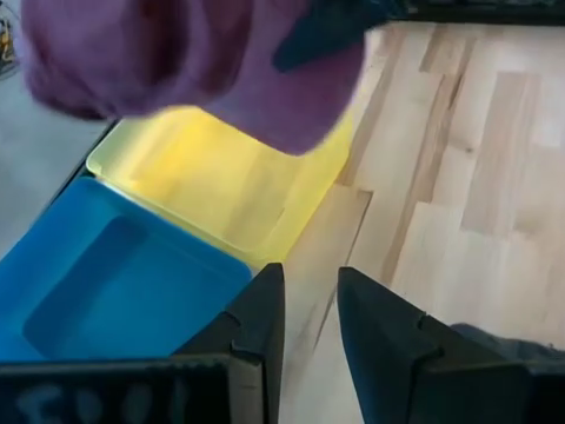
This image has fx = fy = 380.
Determine whether pixel <299, 68> is positioned farther from the camera than pixel <31, 130>. Answer yes or no.

No

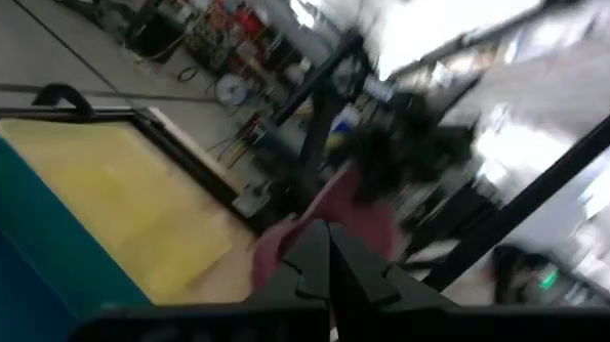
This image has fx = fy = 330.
Determine whether pixel <324, 290> is positioned farther from the camera than pixel <181, 221>. Answer yes or no.

No

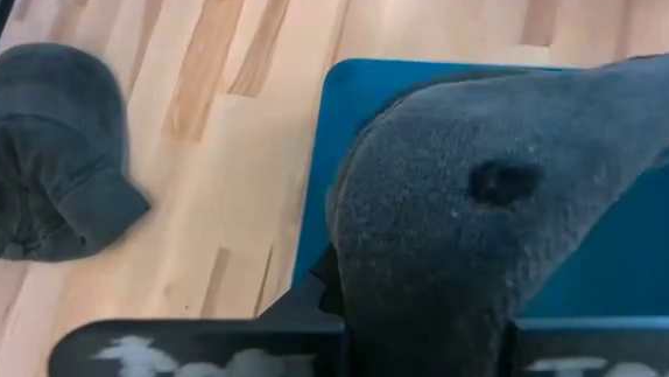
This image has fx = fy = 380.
Determine whether pixel <121, 70> is positioned farther from the camera than pixel <664, 236>. Answer yes or no.

Yes

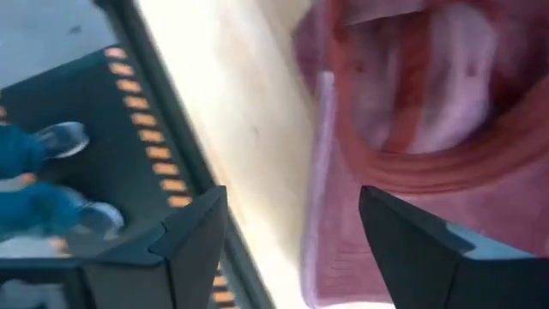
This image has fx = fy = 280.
Determine whether pixel <202, 248> is positioned farther from the camera than pixel <196, 112>. Answer yes or no.

No

